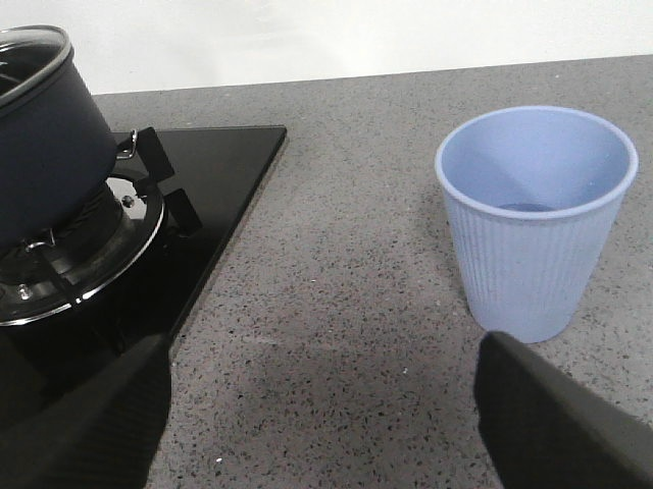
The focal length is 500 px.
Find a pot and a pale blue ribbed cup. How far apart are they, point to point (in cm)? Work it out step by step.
Pot: at (57, 143), depth ~ 31.7 cm
Pale blue ribbed cup: at (536, 178), depth ~ 26.9 cm
Gap in the image plane ~ 28.3 cm
Depth gap = 31.7 - 26.9 = 4.8 cm
Straight-line distance = sqrt(gap in the image plane**2 + depth gap**2) = sqrt(28.3**2 + 4.8**2) = 28.7 cm
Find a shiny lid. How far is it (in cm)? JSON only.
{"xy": [33, 50], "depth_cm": 34.0}
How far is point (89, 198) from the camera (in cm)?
35.0
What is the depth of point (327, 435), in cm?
26.2
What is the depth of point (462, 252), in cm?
24.6
